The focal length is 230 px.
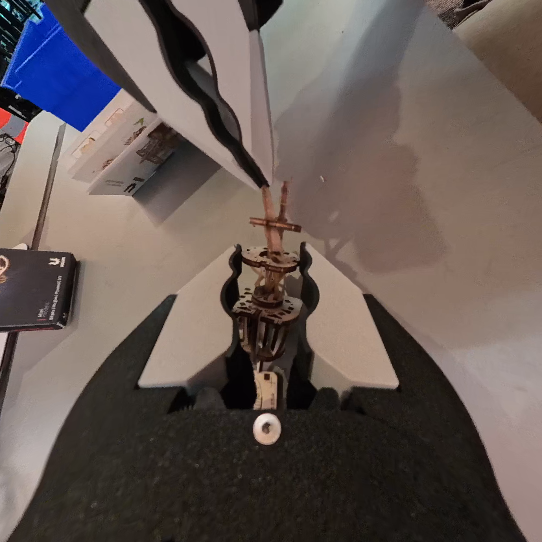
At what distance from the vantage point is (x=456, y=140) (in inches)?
6.52

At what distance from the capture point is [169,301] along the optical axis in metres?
0.09

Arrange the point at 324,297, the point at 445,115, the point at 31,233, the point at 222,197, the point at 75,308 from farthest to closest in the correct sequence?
1. the point at 31,233
2. the point at 75,308
3. the point at 222,197
4. the point at 445,115
5. the point at 324,297

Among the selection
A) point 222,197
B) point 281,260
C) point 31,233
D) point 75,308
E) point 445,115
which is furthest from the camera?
point 31,233

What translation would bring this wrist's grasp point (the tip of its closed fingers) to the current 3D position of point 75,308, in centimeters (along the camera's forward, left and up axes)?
(12.9, 24.2, -6.1)

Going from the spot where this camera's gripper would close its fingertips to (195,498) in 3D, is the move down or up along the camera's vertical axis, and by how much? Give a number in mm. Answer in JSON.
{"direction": "down", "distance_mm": 55}

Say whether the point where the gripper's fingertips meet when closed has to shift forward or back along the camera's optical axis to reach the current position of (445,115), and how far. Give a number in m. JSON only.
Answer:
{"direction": "forward", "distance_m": 0.021}

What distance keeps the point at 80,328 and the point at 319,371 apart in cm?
31.1

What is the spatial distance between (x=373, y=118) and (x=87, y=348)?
368 millimetres

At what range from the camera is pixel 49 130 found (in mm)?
506

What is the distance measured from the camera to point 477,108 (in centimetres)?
16.6

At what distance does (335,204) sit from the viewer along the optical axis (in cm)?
18.8

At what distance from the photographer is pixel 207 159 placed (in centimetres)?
26.7

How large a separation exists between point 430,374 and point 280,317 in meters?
0.07

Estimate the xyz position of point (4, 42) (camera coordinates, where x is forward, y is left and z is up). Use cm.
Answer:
(278.8, 327.2, 280.5)

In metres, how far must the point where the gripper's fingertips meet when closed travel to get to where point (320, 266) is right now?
0.05

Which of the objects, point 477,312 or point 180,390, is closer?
point 180,390

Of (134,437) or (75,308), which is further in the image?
(75,308)

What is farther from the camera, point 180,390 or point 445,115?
point 445,115

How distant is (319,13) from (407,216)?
28.6 centimetres

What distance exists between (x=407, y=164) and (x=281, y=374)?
0.18 metres

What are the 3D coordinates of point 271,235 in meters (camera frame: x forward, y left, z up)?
(0.133, -0.001, 0.021)

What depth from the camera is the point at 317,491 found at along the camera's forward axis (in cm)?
4.1

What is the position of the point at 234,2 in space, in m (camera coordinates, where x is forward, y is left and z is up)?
(0.087, 0.014, 0.103)

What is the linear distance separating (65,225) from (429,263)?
473mm

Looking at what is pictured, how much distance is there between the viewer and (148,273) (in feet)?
0.82

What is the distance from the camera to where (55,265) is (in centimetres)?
27.8
